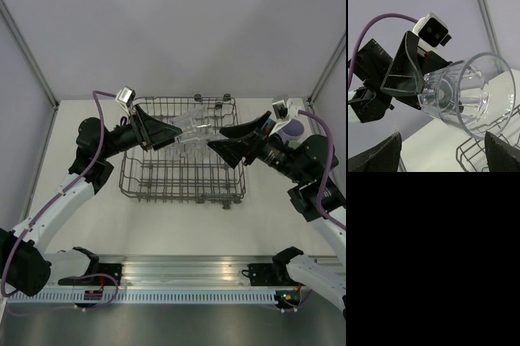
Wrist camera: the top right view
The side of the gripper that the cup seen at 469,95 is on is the right.
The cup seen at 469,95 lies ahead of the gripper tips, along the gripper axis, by 0.065 m.
